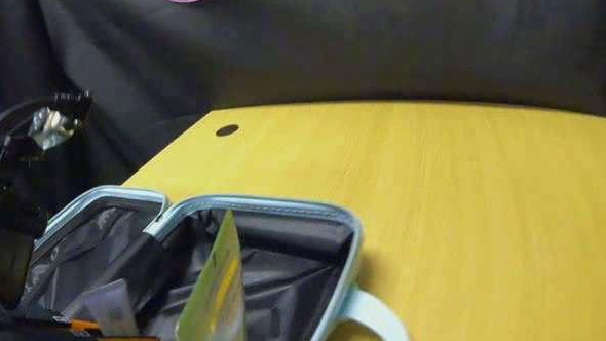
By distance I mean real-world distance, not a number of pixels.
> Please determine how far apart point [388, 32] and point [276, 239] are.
Straight line: 511 mm.
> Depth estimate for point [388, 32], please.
Roughly 592 mm.
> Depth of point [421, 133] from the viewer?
It's about 575 mm away.
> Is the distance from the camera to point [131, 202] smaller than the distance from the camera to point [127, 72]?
Yes
